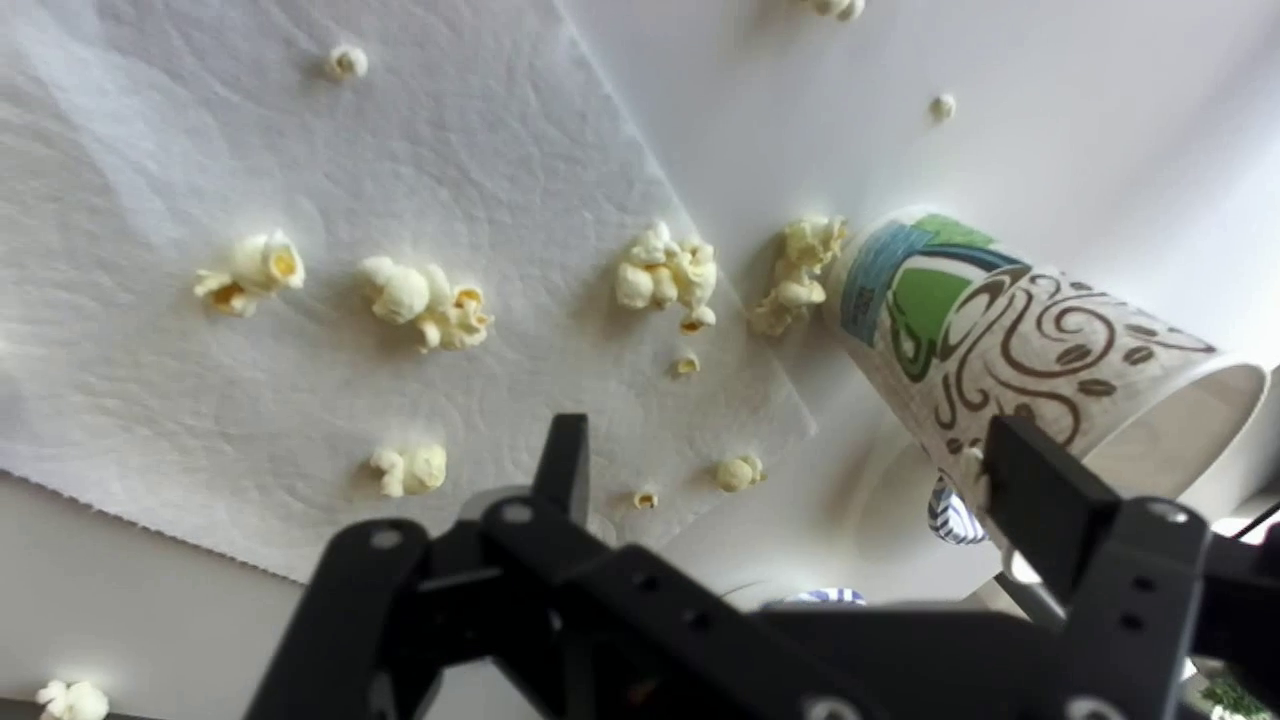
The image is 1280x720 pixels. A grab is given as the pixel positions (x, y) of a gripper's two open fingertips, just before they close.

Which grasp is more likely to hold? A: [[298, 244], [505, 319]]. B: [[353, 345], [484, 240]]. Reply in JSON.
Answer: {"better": "B", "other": "blocked"}

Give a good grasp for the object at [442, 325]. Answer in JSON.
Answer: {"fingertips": [[364, 340], [477, 248]]}

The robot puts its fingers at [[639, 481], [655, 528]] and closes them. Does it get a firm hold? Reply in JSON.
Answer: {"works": false, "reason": "misses"}

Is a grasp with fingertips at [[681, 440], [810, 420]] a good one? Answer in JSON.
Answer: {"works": false, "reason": "misses"}

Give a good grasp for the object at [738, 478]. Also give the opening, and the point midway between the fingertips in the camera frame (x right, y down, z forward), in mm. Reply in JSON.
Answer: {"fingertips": [[675, 494], [791, 440]], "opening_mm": 57, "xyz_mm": [39, 45, 318]}

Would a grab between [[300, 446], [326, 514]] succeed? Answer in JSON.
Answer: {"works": false, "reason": "misses"}

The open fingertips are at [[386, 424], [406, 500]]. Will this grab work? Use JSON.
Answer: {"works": true}

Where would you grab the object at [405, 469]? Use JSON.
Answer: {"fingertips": [[295, 462], [503, 459]]}

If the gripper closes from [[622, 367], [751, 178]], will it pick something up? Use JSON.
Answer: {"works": true}

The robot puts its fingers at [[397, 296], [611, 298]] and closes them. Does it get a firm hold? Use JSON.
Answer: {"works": false, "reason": "finger_hits_object"}

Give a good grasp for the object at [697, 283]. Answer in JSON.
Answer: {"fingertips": [[597, 326], [729, 215]]}

